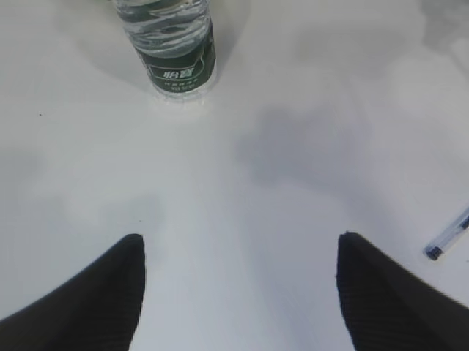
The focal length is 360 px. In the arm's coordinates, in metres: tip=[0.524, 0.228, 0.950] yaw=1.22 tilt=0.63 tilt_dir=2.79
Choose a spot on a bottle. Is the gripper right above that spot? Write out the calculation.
Bottle: at (170, 32)
Going straight down, the gripper lands at: (237, 258)
Gap right in the image ~ -0.045 m
Gap up in the image ~ 0.141 m
Image right, in the arm's axes = (cos(yaw), sin(yaw)) = (cos(1.22), sin(1.22)) = (0.344, 0.939)
Image up, in the arm's axes = (-sin(yaw), cos(yaw)) = (-0.939, 0.344)
Move = gap right * image right + gap up * image up = -0.045 * (0.344, 0.939) + 0.141 * (-0.939, 0.344) = (-0.148, 0.006) m
Target = tip + move = (0.524, 0.228) + (-0.148, 0.006) = (0.376, 0.234) m
Length of the move = sqrt((-0.148)**2 + 0.006**2) = 0.148 m
Lined up (within 0.02 m)? 0.148 >= 0.02, so no
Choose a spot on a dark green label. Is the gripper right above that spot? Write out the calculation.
Dark green label: at (176, 74)
Going straight down, the gripper lands at: (237, 258)
Gap right in the image ~ -0.048 m
Gap up in the image ~ 0.136 m
Image right, in the arm's axes = (cos(yaw), sin(yaw)) = (cos(1.22), sin(1.22)) = (0.344, 0.939)
Image up, in the arm's axes = (-sin(yaw), cos(yaw)) = (-0.939, 0.344)
Move = gap right * image right + gap up * image up = -0.048 * (0.344, 0.939) + 0.136 * (-0.939, 0.344) = (-0.144, 0.002) m
Target = tip + move = (0.524, 0.228) + (-0.144, 0.002) = (0.380, 0.230) m
Length of the move = sqrt((-0.144)**2 + 0.002**2) = 0.144 m
Lined up (within 0.02 m)? 0.144 >= 0.02, so no
